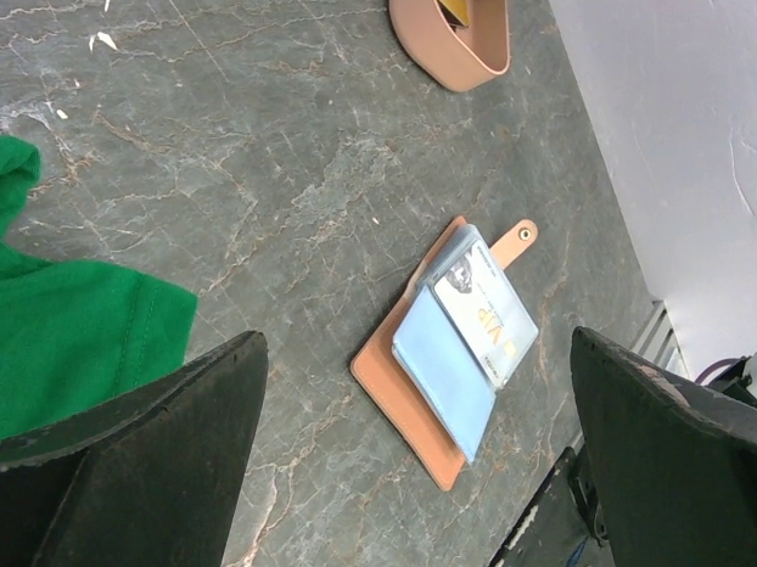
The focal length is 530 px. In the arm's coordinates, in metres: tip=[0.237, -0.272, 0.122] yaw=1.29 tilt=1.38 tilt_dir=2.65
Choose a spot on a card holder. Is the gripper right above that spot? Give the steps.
Card holder: pixel (377, 371)
Going straight down, the gripper lands at: (216, 394)
Offset right in the image ≈ 0.087 m
Offset up in the image ≈ 0.024 m
Image right, in the arm's axes = (cos(yaw), sin(yaw)) = (cos(1.29), sin(1.29)) = (0.277, 0.961)
Image up, in the arm's axes = (-sin(yaw), cos(yaw)) = (-0.961, 0.277)
Move = offset right × image right + offset up × image up = 0.087 × (0.277, 0.961) + 0.024 × (-0.961, 0.277) = (0.001, 0.090) m
Goal = tip + move = (0.237, -0.272) + (0.001, 0.090) = (0.238, -0.182) m
Length of the move = √(0.001² + 0.090²) = 0.090 m
Lined up (within 0.02 m)? 0.090 ≥ 0.02, so no
